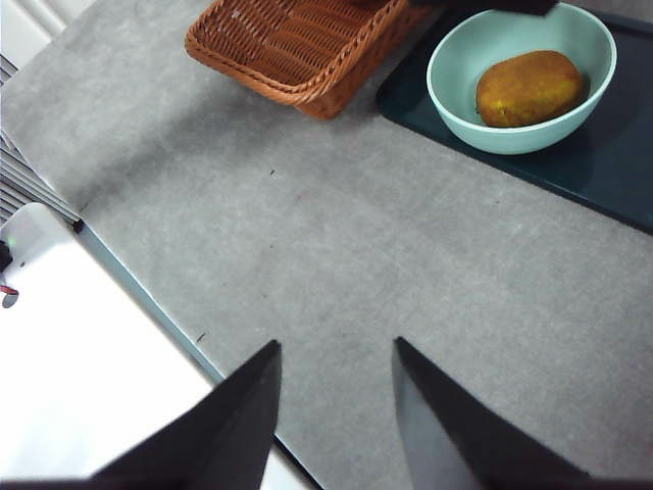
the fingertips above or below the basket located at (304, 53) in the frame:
Below
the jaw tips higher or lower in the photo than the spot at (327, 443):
Higher
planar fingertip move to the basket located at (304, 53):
Left 0.030 meters, up 0.082 meters
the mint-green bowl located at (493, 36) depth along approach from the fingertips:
0.286 meters
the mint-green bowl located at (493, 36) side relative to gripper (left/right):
Right
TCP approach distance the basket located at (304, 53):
0.399 meters
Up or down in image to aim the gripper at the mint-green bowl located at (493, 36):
Up
